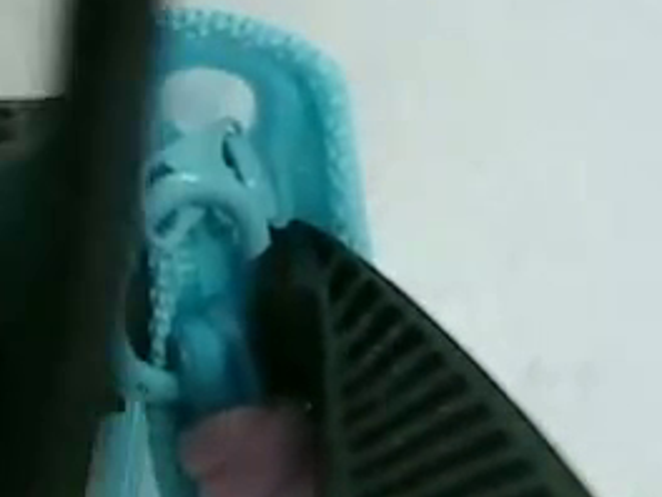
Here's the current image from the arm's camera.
- the spot at pixel x=552, y=237 further from lens than the spot at pixel x=249, y=352
- yes
- Give the depth of the spot at pixel x=618, y=412 relative to the camera. Use a full sentence.
- The camera sees the spot at pixel x=618, y=412 at a depth of 28.7 cm.
- If you measured from the camera, would the spot at pixel x=502, y=109 or the spot at pixel x=277, y=460 be closer? Use a full sentence.
- The spot at pixel x=502, y=109 and the spot at pixel x=277, y=460 differ in depth, and the closer of them is the spot at pixel x=277, y=460.
- Less than 20 cm between the lens and the spot at pixel x=485, y=217?
- no
- How far is the spot at pixel x=277, y=460 away from the spot at pixel x=618, y=412? Use a full sentence.
- The spot at pixel x=277, y=460 and the spot at pixel x=618, y=412 sit about 17.7 cm from each other.
- Could you estimate how far the spot at pixel x=517, y=156 is from the camera? Use a full sentence.
- Relative to the camera, the spot at pixel x=517, y=156 sits at a depth of 28.6 cm.
- Based on this photo, what's the distance between the spot at pixel x=552, y=237 and the spot at pixel x=502, y=109? Use a full sentence.
- Between the spot at pixel x=552, y=237 and the spot at pixel x=502, y=109, the distance is 3.3 cm.
- How far do you reckon the spot at pixel x=517, y=156 is from the spot at pixel x=485, y=217? Use a full sentence.
- The straight-line distance between the spot at pixel x=517, y=156 and the spot at pixel x=485, y=217 is 1.7 cm.
